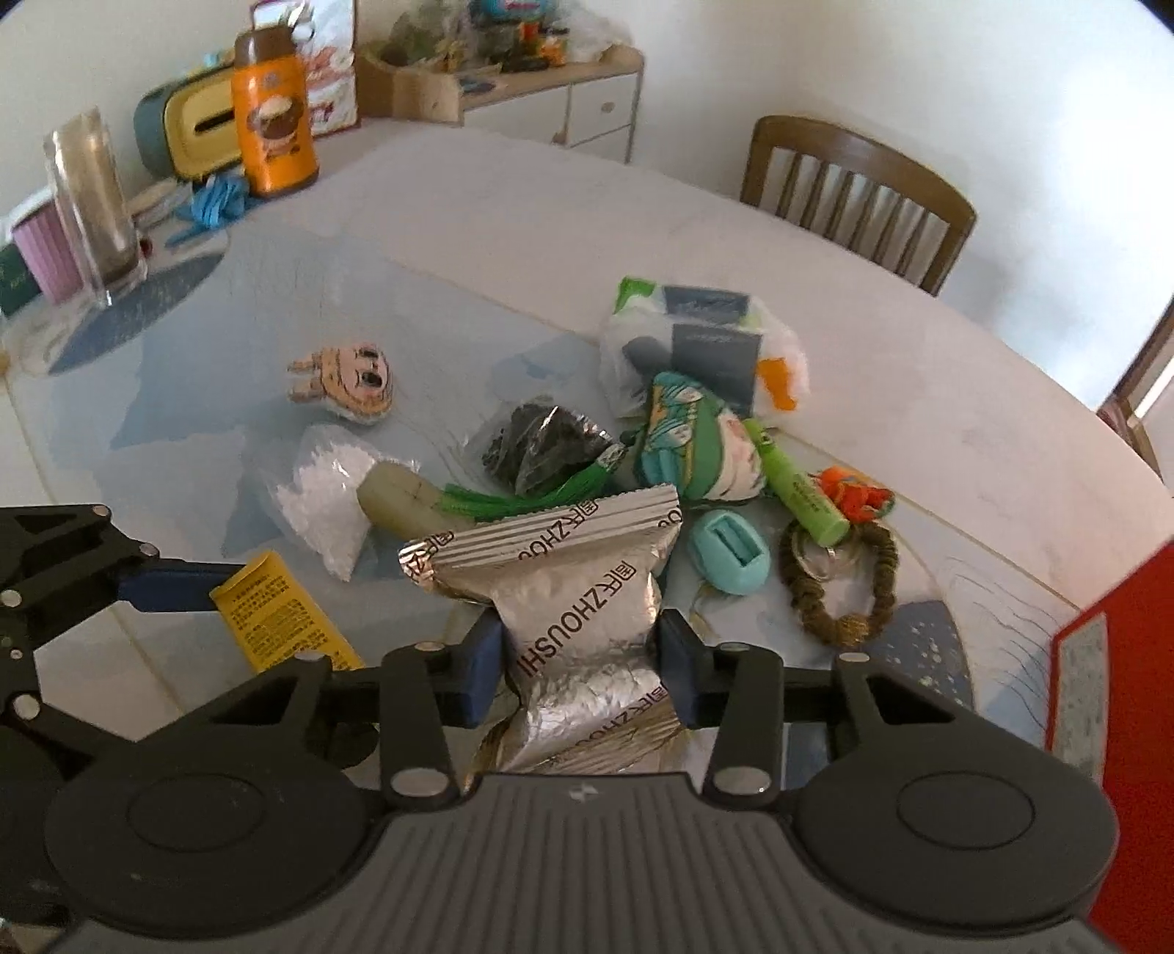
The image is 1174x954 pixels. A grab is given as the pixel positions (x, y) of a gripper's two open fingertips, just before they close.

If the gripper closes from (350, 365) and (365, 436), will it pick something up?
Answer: Yes

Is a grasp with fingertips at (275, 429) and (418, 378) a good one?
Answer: Yes

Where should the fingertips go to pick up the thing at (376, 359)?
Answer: [[280, 420], [412, 383]]

